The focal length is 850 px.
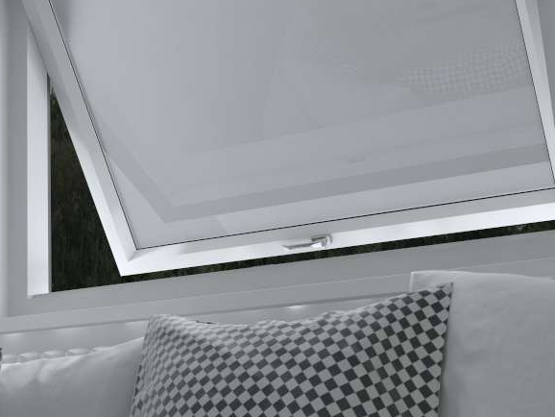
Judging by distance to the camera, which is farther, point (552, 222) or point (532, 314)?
point (552, 222)

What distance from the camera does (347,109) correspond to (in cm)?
207

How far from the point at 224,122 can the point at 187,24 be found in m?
0.27

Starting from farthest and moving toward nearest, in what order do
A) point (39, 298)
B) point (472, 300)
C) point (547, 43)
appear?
point (39, 298)
point (547, 43)
point (472, 300)

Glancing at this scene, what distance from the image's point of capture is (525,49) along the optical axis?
187 cm

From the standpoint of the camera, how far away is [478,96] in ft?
6.38

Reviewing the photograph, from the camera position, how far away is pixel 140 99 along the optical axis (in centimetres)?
227

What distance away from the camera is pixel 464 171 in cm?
202

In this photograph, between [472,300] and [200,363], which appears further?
[200,363]

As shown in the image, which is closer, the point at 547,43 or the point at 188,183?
the point at 547,43

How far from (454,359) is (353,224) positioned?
1.08 metres

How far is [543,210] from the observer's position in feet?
6.43

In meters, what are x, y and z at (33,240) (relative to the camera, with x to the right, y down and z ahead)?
(-0.63, 0.08, 2.17)

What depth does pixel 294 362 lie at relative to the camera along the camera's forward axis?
3.62ft

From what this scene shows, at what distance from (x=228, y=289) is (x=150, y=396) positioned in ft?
2.16

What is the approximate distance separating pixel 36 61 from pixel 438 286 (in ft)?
4.88

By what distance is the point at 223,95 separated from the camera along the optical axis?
2.18 metres

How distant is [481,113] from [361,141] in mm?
294

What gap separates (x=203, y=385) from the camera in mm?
1143

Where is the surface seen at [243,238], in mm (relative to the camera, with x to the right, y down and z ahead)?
(-93, 82, 2300)

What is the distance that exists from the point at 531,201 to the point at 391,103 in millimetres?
390

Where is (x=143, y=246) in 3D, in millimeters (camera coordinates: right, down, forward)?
(-388, 110, 2449)

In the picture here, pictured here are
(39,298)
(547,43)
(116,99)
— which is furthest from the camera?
(116,99)
